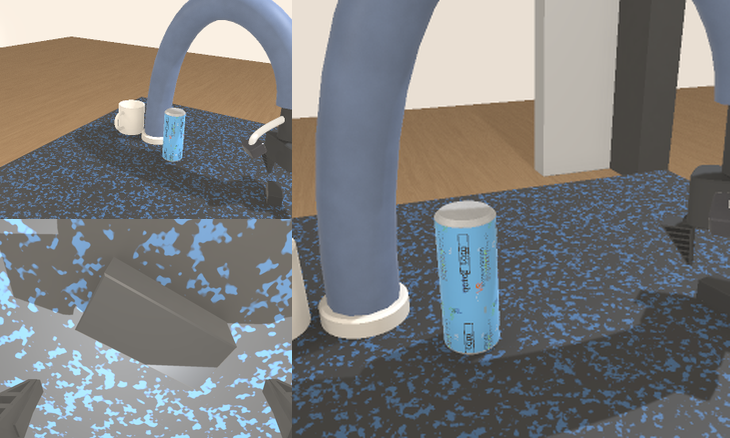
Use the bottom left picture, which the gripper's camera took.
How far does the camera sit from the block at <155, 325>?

106 millimetres

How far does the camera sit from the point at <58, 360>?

148 millimetres

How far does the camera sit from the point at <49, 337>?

140 millimetres

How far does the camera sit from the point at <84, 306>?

130 millimetres

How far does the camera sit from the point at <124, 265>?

114 millimetres

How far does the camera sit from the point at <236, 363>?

142 millimetres

